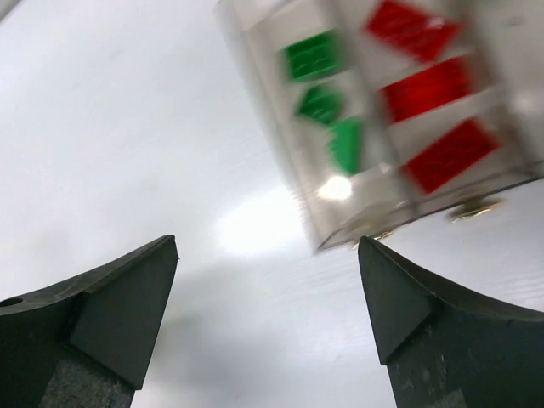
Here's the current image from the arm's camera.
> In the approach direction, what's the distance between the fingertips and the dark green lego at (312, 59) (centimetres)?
~21 cm
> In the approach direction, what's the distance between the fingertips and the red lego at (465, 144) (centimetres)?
~12 cm
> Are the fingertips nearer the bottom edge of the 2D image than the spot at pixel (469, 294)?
no
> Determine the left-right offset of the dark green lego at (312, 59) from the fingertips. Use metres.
right 0.03 m
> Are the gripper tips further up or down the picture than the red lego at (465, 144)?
down
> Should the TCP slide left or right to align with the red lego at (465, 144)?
right
